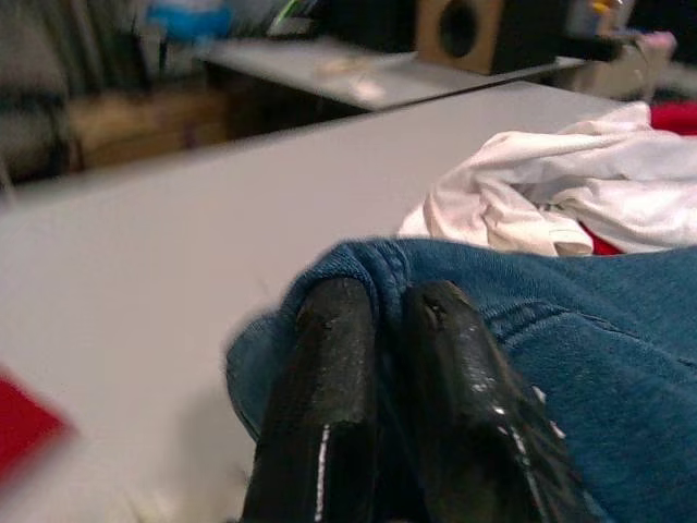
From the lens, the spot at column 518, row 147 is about 36.5cm away.
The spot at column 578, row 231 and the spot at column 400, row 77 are 63.4cm apart.
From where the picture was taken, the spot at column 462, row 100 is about 77.2cm away.
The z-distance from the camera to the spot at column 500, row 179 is 36.5cm.
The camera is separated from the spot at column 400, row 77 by 86.2cm.
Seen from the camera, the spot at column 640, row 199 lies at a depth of 33.4cm.
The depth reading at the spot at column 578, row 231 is 33.1cm.
